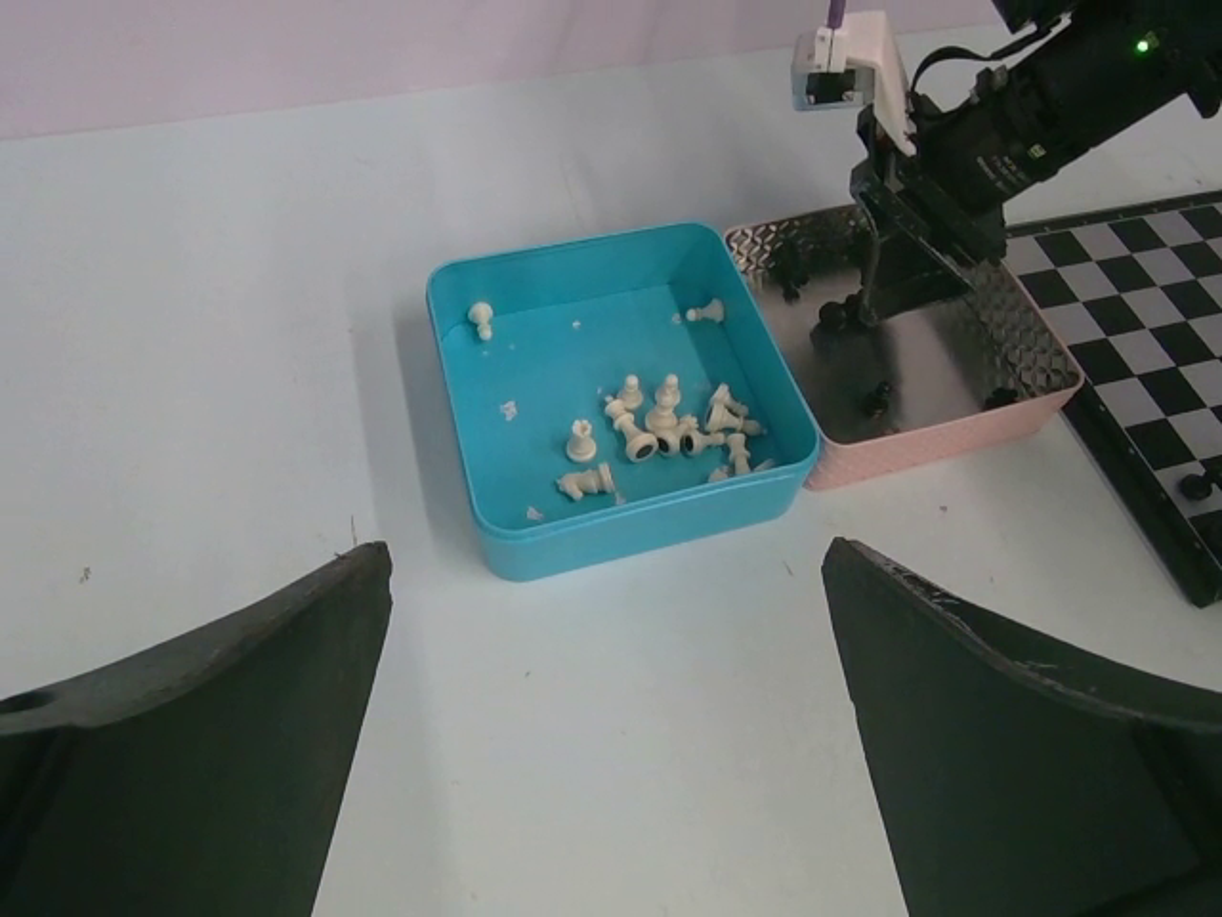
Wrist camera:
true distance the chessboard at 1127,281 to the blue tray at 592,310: 372 millimetres
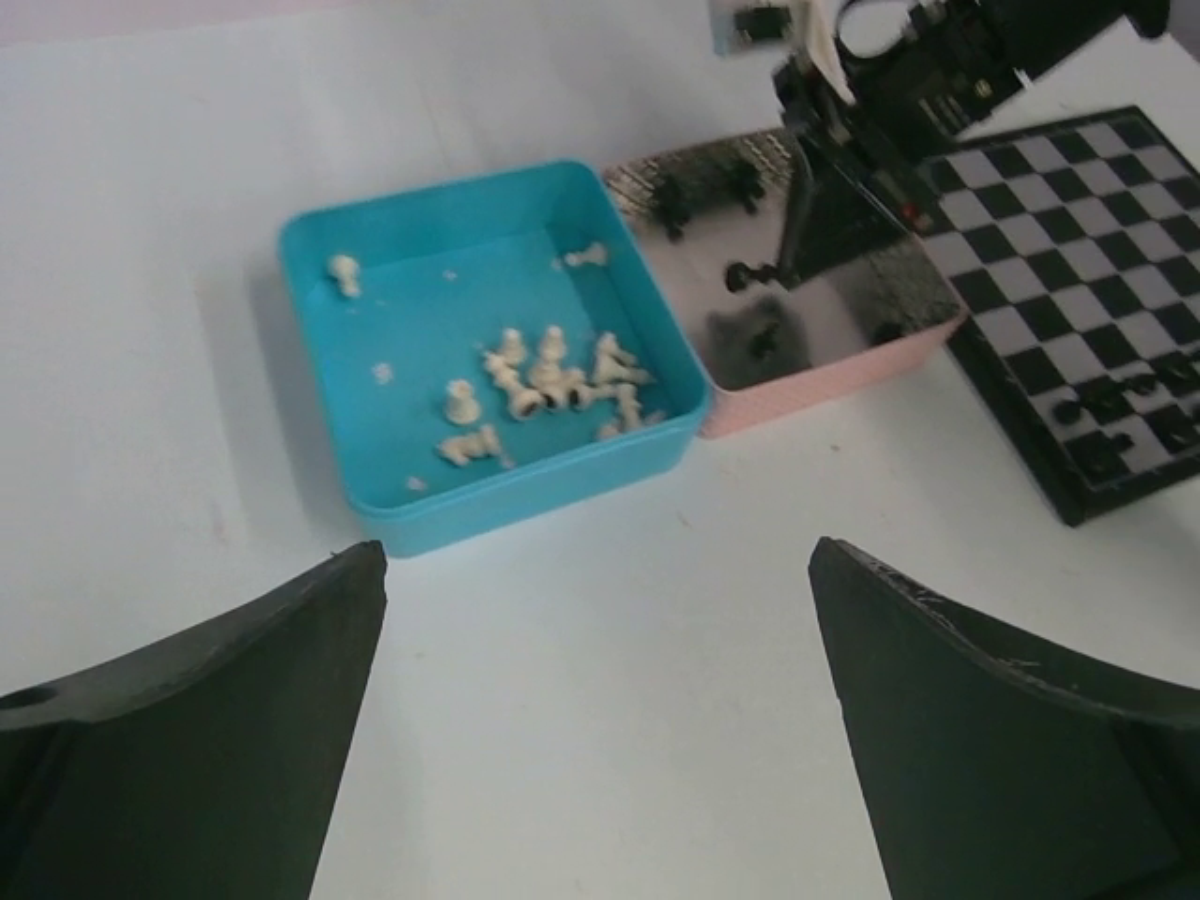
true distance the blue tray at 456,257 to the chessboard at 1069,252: 415 millimetres
